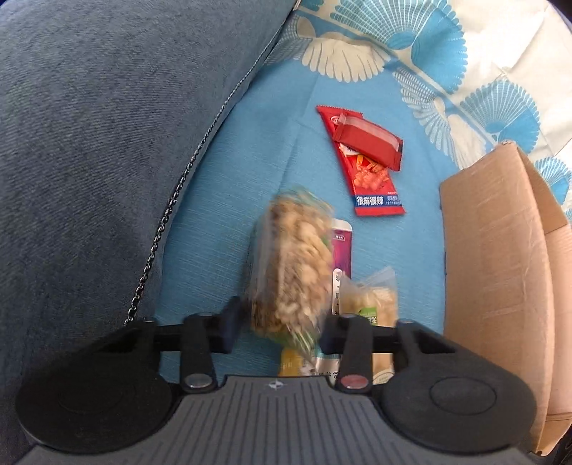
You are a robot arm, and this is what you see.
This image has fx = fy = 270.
Question: In this photo, does the point at (456, 277) lie less than 50 cm from the point the shot was taken from? Yes or no?
Answer: yes

Question: In this photo, does the point at (502, 239) lie less than 10 cm from the point the shot was taken from? Yes or no?
Answer: no

Question: In this photo, does the point at (497, 282) lie less than 10 cm from the point the shot was taken from? Yes or no?
Answer: no

